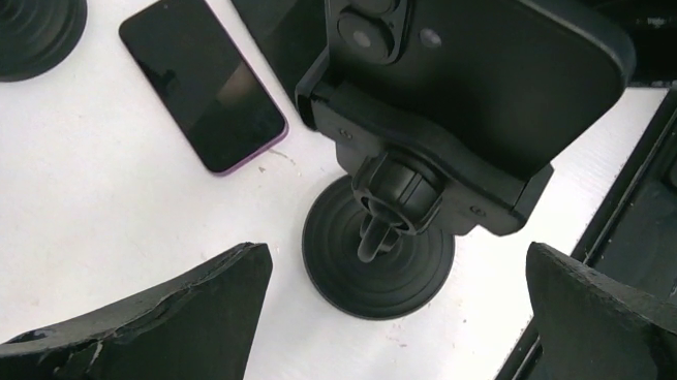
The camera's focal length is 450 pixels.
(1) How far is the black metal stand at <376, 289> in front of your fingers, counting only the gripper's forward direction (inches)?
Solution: Approx. 3.0 inches
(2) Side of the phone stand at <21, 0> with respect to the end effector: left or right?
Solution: Left
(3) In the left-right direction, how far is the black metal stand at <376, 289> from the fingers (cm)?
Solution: 1.5 centimeters to the left
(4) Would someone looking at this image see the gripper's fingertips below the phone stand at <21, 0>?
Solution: Yes
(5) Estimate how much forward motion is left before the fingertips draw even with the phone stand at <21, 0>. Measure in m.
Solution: Approx. 0.249 meters
